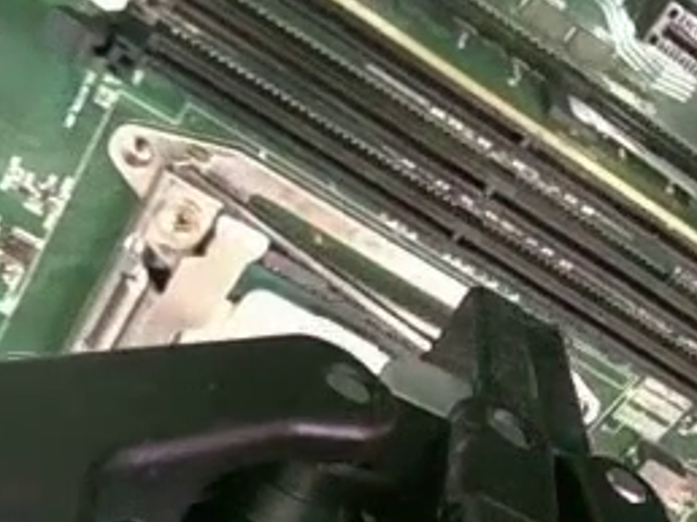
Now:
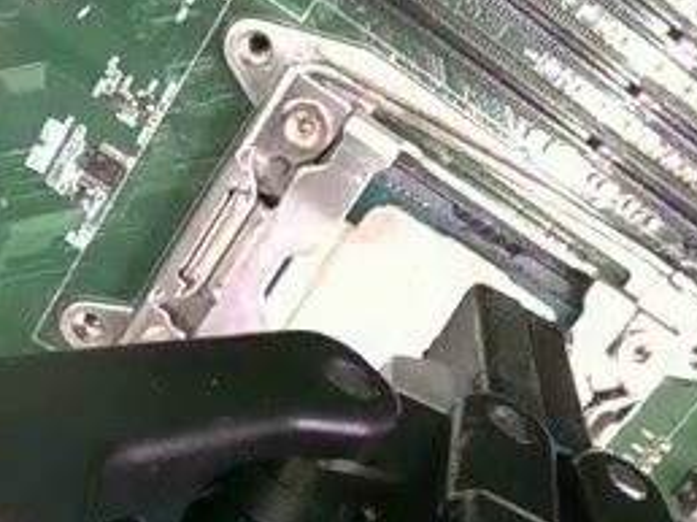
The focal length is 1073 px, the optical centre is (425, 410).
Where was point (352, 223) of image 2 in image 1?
[233, 302]
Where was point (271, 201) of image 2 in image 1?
[160, 284]
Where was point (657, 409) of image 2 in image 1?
hidden
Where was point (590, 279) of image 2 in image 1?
hidden
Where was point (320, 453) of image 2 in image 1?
on the gripper
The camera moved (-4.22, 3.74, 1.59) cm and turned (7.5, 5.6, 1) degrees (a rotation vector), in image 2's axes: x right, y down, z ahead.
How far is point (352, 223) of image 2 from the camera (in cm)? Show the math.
Match in image 1: (233, 302)
Lens distortion: small
With the camera's turn undone = (233, 302) rotated by (-7.5, -5.6, -1) degrees = (123, 446)
Disparity in x = 123 − 352 = -229 px
Pixels from centre = 123 − 425 = -302 px
Depth = (focal length × move right − pixels from centre × move ahead) / disparity = (1073 × (-4.22) − (-302) × 1.59) / (-229) = (-4528.06 − (-480.18)) / (-229) = -4047.88 / (-229) = 17.7 cm
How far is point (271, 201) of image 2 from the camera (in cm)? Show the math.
Match in image 1: (160, 284)
Lens distortion: small
With the camera's turn undone = (160, 284) rotated by (-7.5, -5.6, -1) degrees = (47, 429)
Disparity in y = 429 − 201 = 228 px
Pixels from centre = 429 − 410 = 19 px
Depth = (focal length × move down − pixels from centre × move ahead) / disparity = (1073 × 3.74 − 19 × 1.59) / 228 = (4013.02 − 30.21) / 228 = 3982.81 / 228 = 17.5 cm
